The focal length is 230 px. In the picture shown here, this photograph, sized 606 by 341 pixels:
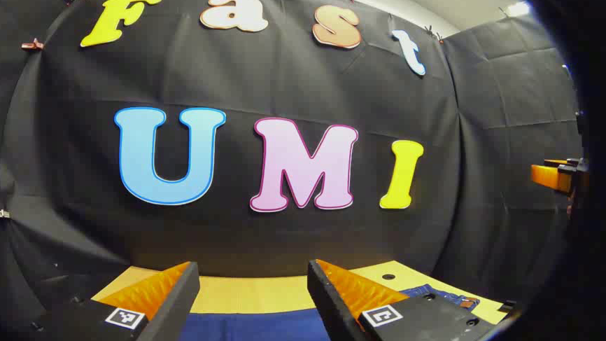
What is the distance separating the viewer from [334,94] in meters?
0.611

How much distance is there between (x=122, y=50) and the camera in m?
0.426

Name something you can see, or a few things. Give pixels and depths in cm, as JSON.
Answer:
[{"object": "worktop", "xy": [253, 295], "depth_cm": 53.9}]

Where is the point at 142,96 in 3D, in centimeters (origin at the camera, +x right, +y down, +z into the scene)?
(-43.0, -23.5, 46.6)

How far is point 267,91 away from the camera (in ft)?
1.898

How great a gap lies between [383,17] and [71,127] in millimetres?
1229

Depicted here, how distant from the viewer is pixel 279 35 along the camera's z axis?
58.1cm

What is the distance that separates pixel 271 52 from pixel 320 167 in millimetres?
409

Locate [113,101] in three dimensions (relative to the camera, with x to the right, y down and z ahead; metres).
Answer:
(-0.524, -0.224, 0.434)

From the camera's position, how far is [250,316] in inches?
16.85

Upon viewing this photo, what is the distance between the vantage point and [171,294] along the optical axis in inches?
3.54

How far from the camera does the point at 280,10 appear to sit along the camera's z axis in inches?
23.05

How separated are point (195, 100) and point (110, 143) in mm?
285

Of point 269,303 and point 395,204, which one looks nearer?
point 269,303

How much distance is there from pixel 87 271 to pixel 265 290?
588 millimetres

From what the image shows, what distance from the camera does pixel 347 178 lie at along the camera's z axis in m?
0.651

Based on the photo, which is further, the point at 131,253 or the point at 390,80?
the point at 390,80
